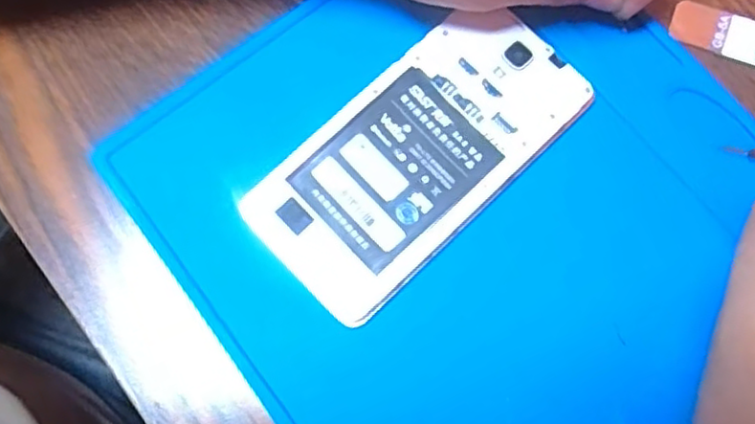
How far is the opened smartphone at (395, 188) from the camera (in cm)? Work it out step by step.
Opposite edges: (292, 275), (538, 36)
True size parallel to the image plane ≈ 14.1 cm
Apparent size = sqrt((538 - 292)^2 + (275 - 36)^2) = 343 px
Focal length ≈ 660 px
Distance = focal length * true size / apparent size = 660 * 14.1 / 343 = 27.1 cm
